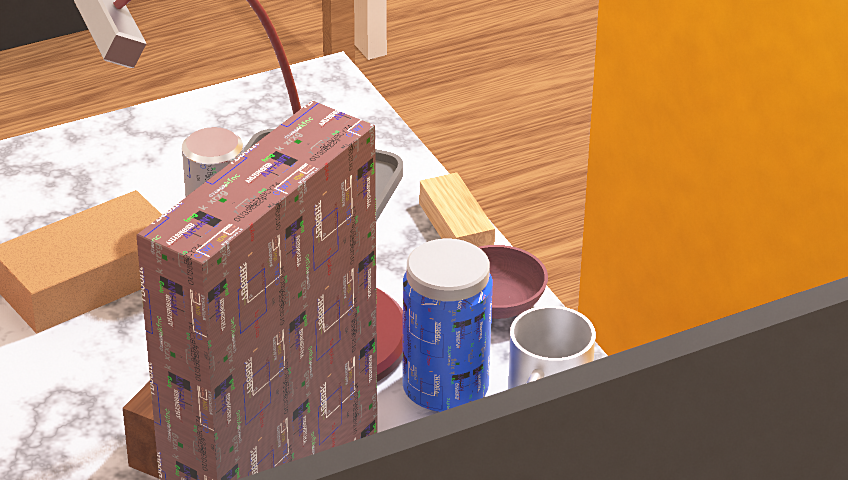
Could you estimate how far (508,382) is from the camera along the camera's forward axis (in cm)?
173.7

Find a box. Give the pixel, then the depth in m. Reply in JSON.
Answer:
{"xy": [266, 304], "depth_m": 1.490}

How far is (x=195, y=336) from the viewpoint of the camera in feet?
4.741

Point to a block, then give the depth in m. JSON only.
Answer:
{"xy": [455, 210], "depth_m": 1.932}

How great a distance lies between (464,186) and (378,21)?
1791mm

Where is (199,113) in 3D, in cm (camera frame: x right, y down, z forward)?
(-22.3, -12.6, 210.1)

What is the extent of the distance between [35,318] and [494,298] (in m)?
0.400

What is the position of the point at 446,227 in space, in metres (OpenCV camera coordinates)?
(0.020, -0.011, 1.921)

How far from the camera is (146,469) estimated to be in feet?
5.549

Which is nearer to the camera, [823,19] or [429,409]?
[429,409]

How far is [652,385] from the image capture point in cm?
131.2

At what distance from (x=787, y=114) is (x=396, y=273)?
1.412 ft

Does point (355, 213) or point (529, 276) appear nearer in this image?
point (355, 213)

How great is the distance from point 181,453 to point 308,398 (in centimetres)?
11.5

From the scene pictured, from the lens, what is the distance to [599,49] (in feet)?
7.755

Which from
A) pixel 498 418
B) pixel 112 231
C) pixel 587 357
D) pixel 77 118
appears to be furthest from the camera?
pixel 77 118

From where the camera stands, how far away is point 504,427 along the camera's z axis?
1271mm

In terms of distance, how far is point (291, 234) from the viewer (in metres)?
1.484

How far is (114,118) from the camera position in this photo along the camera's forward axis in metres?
2.093
